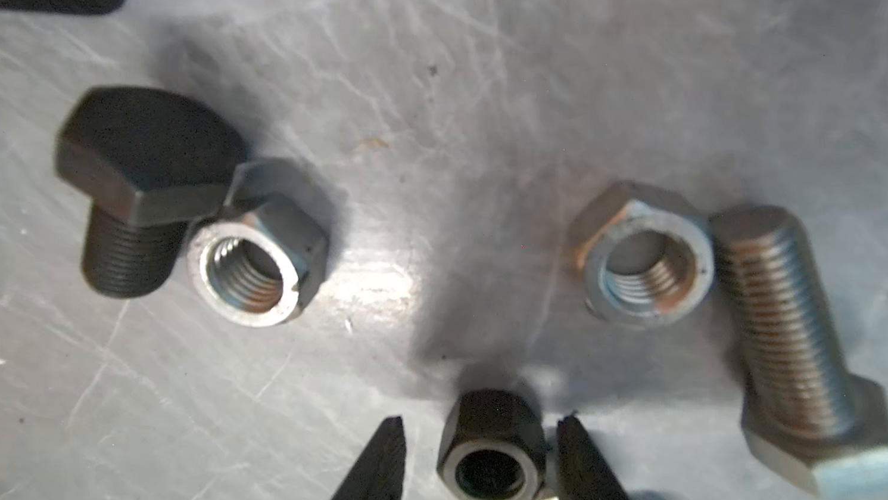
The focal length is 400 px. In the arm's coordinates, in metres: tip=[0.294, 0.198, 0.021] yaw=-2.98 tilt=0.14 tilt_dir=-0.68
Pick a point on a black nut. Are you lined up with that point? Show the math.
Black nut: pixel (490, 459)
Going straight down, the gripper lands at: (484, 441)
Error right in the picture ≈ 0.002 m
Error up in the picture ≈ -0.007 m
Picture right, in the arm's axes = (cos(yaw), sin(yaw)) = (cos(-2.98), sin(-2.98)) = (-0.987, -0.161)
Picture up, in the arm's axes = (-sin(yaw), cos(yaw)) = (0.161, -0.987)
Move = error right * picture right + error up * picture up = 0.002 * (-0.987, -0.161) + (-0.007) * (0.161, -0.987) = (-0.003, 0.007) m
New position = tip + move = (0.294, 0.198) + (-0.003, 0.007) = (0.291, 0.205) m
Distance to move = sqrt((-0.003)^2 + 0.007^2) = 0.008 m
Lined up (within 0.02 m)? 0.008 < 0.02, so yes
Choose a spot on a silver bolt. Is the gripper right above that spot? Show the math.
Silver bolt: pixel (816, 412)
Going straight down, the gripper lands at: (484, 441)
Error right in the picture ≈ 0.064 m
Error up in the picture ≈ 0.021 m
Picture right, in the arm's axes = (cos(yaw), sin(yaw)) = (cos(-2.98), sin(-2.98)) = (-0.987, -0.161)
Picture up, in the arm's axes = (-sin(yaw), cos(yaw)) = (0.161, -0.987)
Move = error right * picture right + error up * picture up = 0.064 * (-0.987, -0.161) + 0.021 * (0.161, -0.987) = (-0.060, -0.031) m
New position = tip + move = (0.294, 0.198) + (-0.060, -0.031) = (0.234, 0.167) m
Distance to move = sqrt((-0.060)^2 + (-0.031)^2) = 0.068 m
Lined up (within 0.02 m)? 0.068 >= 0.02, so no
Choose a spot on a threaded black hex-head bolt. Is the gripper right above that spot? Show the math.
Threaded black hex-head bolt: pixel (149, 151)
Going straight down, the gripper lands at: (484, 441)
Error right in the picture ≈ -0.055 m
Error up in the picture ≈ 0.067 m
Picture right, in the arm's axes = (cos(yaw), sin(yaw)) = (cos(-2.98), sin(-2.98)) = (-0.987, -0.161)
Picture up, in the arm's axes = (-sin(yaw), cos(yaw)) = (0.161, -0.987)
Move = error right * picture right + error up * picture up = -0.055 * (-0.987, -0.161) + 0.067 * (0.161, -0.987) = (0.065, -0.057) m
New position = tip + move = (0.294, 0.198) + (0.065, -0.057) = (0.359, 0.141) m
Distance to move = sqrt(0.065^2 + (-0.057)^2) = 0.086 m
Lined up (within 0.02 m)? 0.086 >= 0.02, so no
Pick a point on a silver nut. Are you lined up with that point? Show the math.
Silver nut: pixel (256, 288)
Going straight down, the gripper lands at: (484, 441)
Error right in the picture ≈ -0.051 m
Error up in the picture ≈ 0.035 m
Picture right, in the arm's axes = (cos(yaw), sin(yaw)) = (cos(-2.98), sin(-2.98)) = (-0.987, -0.161)
Picture up, in the arm's axes = (-sin(yaw), cos(yaw)) = (0.161, -0.987)
Move = error right * picture right + error up * picture up = -0.051 * (-0.987, -0.161) + 0.035 * (0.161, -0.987) = (0.056, -0.026) m
New position = tip + move = (0.294, 0.198) + (0.056, -0.026) = (0.350, 0.172) m
Distance to move = sqrt(0.056^2 + (-0.026)^2) = 0.062 m
Lined up (within 0.02 m)? 0.062 >= 0.02, so no
